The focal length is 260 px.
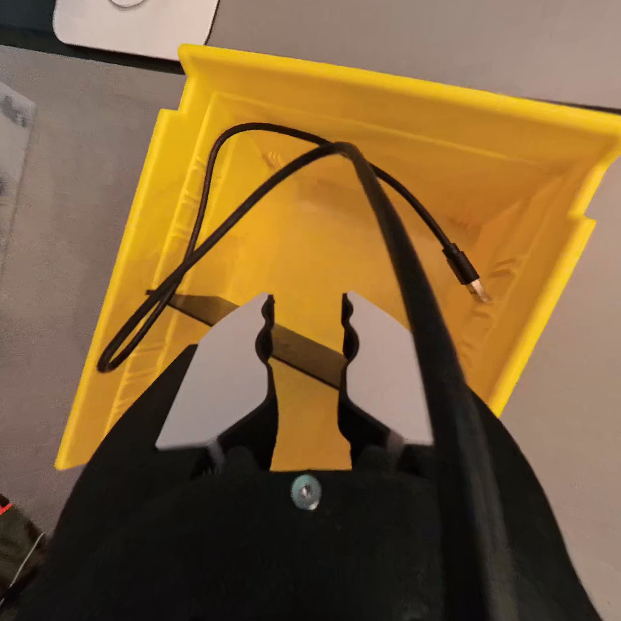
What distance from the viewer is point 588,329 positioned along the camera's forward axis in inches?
6.94

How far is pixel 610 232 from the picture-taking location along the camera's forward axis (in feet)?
0.566

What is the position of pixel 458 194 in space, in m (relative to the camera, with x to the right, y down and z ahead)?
(0.095, -0.074, 0.167)

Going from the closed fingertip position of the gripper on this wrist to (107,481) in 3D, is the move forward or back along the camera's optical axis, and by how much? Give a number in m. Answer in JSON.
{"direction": "back", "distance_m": 0.090}

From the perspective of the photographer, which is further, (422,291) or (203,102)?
(203,102)

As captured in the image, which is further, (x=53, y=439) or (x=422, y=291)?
(x=53, y=439)

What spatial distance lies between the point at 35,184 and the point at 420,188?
1.500 ft

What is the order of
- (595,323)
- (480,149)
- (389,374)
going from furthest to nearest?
1. (595,323)
2. (480,149)
3. (389,374)

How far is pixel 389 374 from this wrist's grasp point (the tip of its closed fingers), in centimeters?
7.4

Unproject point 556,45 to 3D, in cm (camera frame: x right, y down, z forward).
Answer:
(16.9, -18.2, 17.9)

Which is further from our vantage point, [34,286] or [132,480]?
[34,286]

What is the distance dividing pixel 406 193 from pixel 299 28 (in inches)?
8.02

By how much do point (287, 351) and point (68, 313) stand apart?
31.5cm

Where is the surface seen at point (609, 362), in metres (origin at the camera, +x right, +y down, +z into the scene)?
(0.199, 0.035, 0.173)

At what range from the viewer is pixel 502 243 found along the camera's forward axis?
0.147 metres

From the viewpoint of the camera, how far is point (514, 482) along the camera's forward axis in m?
0.055

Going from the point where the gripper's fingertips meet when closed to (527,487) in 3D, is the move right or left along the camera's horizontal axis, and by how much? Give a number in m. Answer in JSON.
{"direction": "right", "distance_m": 0.047}

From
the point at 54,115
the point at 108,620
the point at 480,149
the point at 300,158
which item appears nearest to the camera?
the point at 108,620

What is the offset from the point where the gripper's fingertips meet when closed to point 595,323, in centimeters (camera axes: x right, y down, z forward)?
(19.3, 1.5, 3.0)

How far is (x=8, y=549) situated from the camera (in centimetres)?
37.6

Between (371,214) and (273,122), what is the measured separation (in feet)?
0.316

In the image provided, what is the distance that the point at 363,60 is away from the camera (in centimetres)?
21.5

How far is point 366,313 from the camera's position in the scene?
0.110 m

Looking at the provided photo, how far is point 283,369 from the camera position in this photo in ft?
0.774

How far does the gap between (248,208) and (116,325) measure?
11.7cm

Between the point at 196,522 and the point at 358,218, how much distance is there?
21.4 centimetres

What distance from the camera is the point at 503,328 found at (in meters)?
0.115
